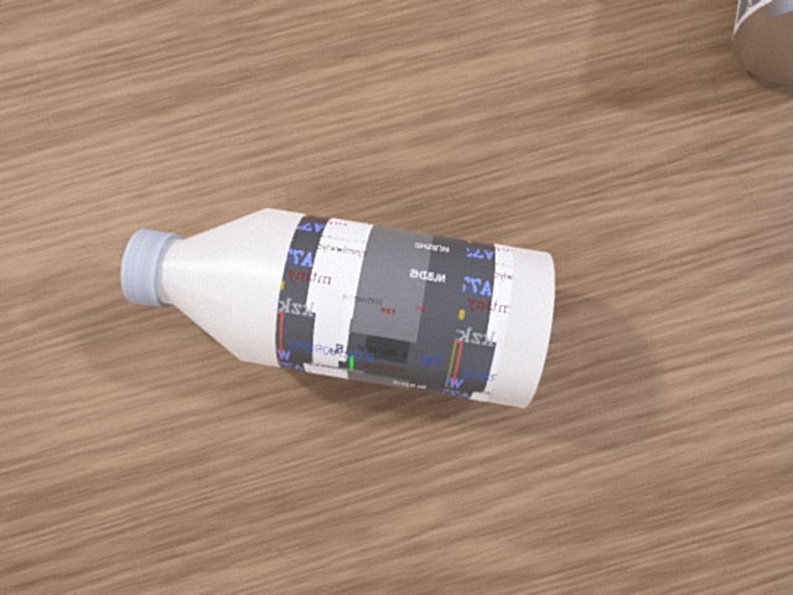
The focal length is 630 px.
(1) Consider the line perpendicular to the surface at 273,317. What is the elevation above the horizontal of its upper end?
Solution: ~61 deg
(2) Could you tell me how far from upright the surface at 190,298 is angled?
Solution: ~45 deg
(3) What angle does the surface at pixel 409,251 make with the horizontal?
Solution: ~35 deg
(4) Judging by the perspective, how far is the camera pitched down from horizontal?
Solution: ~81 deg
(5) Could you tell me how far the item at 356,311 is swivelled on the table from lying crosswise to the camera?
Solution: ~9 deg
